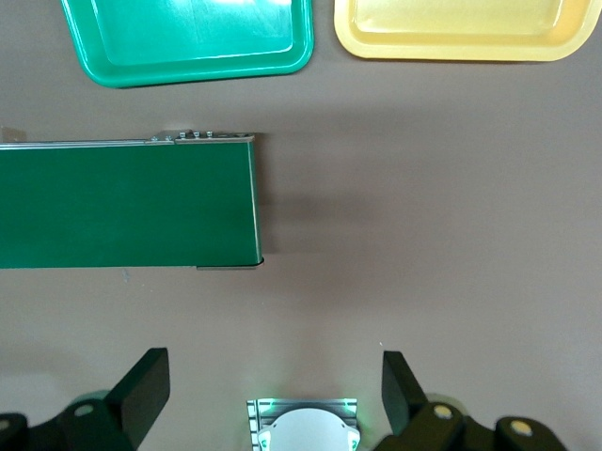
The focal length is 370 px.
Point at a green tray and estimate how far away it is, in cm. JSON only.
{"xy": [133, 42], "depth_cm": 40.1}
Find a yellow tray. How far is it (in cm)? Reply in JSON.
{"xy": [494, 30], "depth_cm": 38.9}
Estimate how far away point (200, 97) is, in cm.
42.5
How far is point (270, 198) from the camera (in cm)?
47.9
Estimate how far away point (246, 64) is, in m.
0.394
